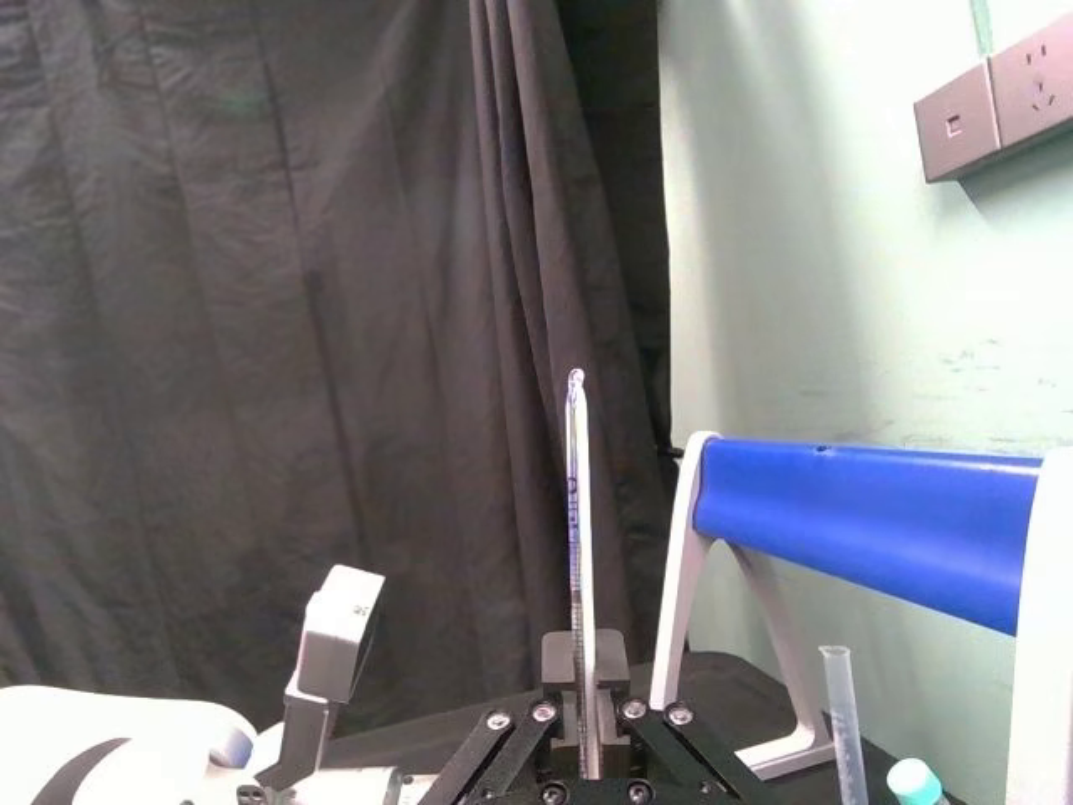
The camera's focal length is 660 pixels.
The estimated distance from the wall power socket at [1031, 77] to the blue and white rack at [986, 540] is 0.509 m.
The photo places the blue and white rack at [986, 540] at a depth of 0.265 m.
